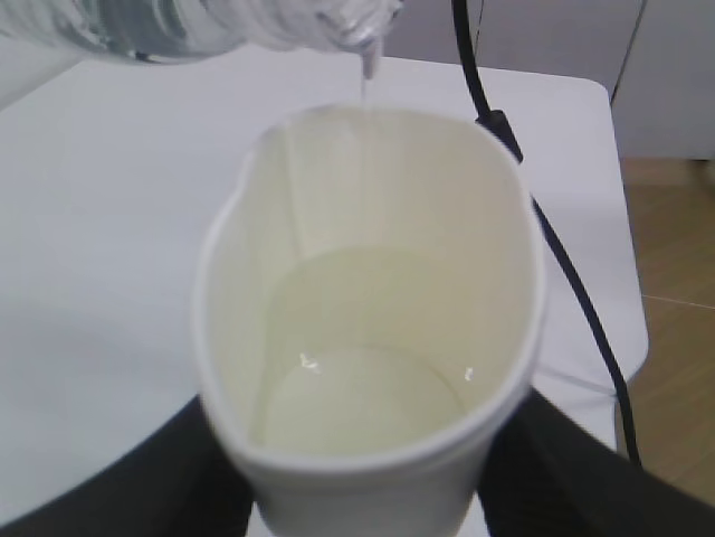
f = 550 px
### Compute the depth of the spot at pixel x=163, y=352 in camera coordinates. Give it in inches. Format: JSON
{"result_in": 12.6}

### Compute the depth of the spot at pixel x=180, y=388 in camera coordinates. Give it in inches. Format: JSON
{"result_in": 11.8}

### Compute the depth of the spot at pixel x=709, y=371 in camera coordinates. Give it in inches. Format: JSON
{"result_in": 43.0}

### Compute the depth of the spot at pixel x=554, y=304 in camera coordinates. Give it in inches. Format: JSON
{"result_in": 13.6}

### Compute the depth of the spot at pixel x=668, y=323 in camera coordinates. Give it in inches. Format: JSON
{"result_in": 46.7}

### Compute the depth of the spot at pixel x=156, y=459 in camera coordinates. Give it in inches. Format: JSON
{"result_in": 3.1}

